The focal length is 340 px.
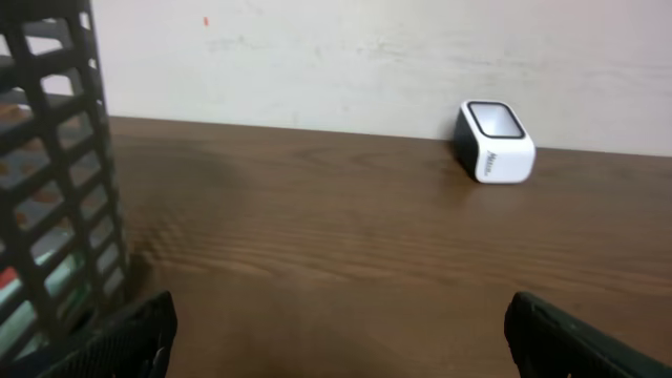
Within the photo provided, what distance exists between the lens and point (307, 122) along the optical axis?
0.586 m

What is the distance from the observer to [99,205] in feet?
0.722

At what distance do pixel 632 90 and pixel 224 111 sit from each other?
69.2cm

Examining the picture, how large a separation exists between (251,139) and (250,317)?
33.5 centimetres

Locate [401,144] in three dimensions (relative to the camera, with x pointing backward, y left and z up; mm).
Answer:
(-578, -107, 77)

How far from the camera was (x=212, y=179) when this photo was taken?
1.444 ft

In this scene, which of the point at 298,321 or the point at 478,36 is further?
the point at 478,36

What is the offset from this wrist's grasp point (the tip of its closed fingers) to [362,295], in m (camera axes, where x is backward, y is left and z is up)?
(-0.209, -0.023, -0.061)

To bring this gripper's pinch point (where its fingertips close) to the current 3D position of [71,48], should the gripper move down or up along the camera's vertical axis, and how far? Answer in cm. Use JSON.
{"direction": "up", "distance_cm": 10.5}

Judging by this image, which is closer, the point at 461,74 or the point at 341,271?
the point at 341,271

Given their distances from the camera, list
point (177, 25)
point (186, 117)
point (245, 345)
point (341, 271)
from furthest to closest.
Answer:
point (186, 117), point (177, 25), point (341, 271), point (245, 345)

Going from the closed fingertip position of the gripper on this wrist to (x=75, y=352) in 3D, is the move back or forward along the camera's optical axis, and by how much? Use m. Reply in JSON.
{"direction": "back", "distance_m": 0.032}

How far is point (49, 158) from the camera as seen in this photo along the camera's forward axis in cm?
16.8

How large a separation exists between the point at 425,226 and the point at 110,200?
0.307 metres

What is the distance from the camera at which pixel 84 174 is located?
0.665 feet

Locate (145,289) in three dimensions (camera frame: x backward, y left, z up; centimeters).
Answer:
(-28.9, 16.5, -8.5)

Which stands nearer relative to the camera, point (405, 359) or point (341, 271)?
point (405, 359)

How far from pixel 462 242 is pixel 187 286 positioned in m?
0.283

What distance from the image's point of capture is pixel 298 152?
0.521 m

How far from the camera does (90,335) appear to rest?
0.068 meters

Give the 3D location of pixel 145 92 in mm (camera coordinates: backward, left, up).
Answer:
(-553, 316, 158)

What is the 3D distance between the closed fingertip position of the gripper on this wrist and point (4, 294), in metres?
0.172

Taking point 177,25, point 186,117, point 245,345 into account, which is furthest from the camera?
point 186,117

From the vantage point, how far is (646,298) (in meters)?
0.329

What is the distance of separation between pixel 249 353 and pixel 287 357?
0.028 m

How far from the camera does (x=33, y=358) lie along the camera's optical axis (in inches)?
2.41
